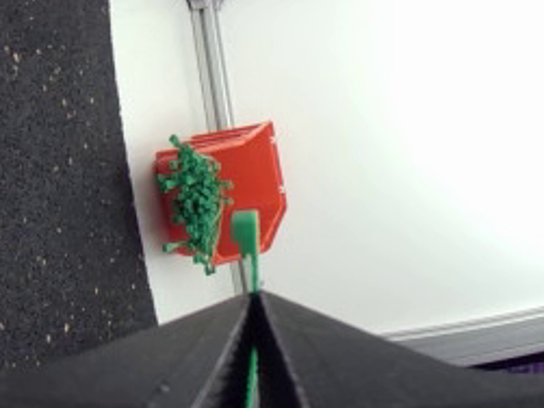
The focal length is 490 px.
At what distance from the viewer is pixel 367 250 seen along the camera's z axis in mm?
880

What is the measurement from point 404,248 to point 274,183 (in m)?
0.284

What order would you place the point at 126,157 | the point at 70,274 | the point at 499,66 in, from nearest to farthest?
the point at 70,274 < the point at 126,157 < the point at 499,66

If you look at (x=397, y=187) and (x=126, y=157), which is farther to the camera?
(x=397, y=187)

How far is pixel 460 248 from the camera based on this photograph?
2.789 ft

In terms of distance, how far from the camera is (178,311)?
2.029 ft

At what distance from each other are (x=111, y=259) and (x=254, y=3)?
591 mm

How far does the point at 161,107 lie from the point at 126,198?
198 millimetres

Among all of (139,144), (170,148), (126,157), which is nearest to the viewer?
(126,157)

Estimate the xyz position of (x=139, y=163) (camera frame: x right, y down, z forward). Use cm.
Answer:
(-15.5, -4.6, 56.0)

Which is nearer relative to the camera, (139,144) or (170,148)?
(139,144)

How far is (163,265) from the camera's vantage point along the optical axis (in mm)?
591

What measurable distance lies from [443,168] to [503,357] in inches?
14.93

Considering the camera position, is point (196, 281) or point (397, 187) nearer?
point (196, 281)

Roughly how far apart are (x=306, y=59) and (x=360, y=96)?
11.7cm

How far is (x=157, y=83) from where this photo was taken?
2.114 feet

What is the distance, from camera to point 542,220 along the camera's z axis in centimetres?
81.4

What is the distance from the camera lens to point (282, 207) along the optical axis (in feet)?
2.501

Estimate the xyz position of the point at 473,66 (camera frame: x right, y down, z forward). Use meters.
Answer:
(0.360, -0.239, 0.796)

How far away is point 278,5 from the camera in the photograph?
83.9cm

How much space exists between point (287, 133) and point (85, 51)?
19.05 inches

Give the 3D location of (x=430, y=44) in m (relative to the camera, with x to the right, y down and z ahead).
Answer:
(0.282, -0.277, 0.804)

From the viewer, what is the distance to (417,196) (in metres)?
0.850
